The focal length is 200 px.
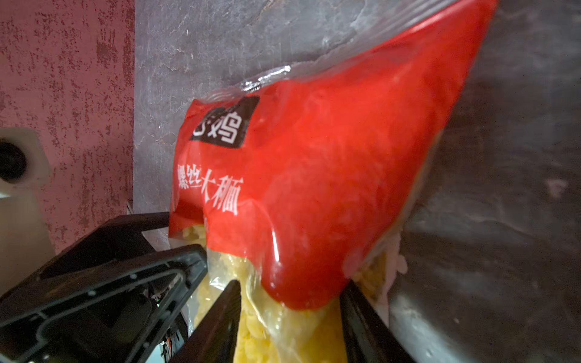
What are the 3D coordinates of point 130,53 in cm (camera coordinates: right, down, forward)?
(-33.0, -24.3, 42.9)

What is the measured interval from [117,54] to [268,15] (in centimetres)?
44.5

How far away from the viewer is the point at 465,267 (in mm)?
83

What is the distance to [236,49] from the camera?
0.174m

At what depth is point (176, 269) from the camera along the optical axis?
0.344ft

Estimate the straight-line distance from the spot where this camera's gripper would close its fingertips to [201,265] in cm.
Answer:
4.8

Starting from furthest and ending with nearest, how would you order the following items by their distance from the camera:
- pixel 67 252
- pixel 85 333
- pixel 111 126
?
pixel 111 126 → pixel 67 252 → pixel 85 333

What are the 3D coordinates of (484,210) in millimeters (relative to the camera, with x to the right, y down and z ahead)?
(75, 12, 78)

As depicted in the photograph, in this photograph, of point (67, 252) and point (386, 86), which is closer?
point (386, 86)

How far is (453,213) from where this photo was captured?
0.275 ft

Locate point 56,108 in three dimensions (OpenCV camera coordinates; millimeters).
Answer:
(-430, -118, 380)

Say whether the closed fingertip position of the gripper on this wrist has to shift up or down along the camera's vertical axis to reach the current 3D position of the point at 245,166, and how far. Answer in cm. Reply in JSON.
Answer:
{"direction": "up", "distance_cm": 5.4}

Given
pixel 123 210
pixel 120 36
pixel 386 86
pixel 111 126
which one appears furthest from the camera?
pixel 123 210

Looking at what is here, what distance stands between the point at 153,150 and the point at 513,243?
415 millimetres

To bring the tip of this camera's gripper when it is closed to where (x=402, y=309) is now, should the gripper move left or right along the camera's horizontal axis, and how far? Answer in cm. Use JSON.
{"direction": "right", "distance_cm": 5.7}

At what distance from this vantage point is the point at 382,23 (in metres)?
0.097

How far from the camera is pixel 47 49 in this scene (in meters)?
0.352

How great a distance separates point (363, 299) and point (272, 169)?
5.8cm

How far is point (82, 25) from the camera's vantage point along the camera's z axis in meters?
0.370

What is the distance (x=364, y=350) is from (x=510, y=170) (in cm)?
7.8

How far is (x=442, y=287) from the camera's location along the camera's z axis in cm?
8.8

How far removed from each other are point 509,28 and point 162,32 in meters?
0.360

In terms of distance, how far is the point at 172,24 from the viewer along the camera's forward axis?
0.854ft

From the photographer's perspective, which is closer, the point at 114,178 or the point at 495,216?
the point at 495,216

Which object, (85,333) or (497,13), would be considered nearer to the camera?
(497,13)

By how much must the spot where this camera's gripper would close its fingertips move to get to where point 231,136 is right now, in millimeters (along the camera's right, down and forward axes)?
(-25, -68, 3)

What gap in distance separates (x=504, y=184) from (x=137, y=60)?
509mm
